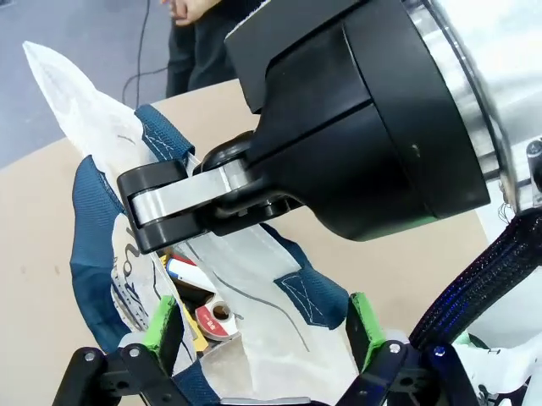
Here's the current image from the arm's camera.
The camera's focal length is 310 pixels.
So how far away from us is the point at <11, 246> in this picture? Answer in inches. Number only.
13.0

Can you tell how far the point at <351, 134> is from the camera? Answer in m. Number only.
0.083

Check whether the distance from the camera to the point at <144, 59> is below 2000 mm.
Yep

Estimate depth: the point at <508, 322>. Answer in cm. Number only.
67.6

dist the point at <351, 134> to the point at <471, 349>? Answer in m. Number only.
0.842

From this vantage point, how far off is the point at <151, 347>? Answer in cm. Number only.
10.1

